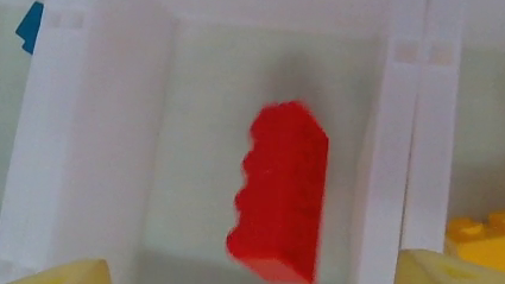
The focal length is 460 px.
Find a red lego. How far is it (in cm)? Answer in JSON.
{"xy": [279, 195], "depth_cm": 16.3}
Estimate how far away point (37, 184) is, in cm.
15.8
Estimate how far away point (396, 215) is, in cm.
13.2
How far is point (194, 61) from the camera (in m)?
0.232
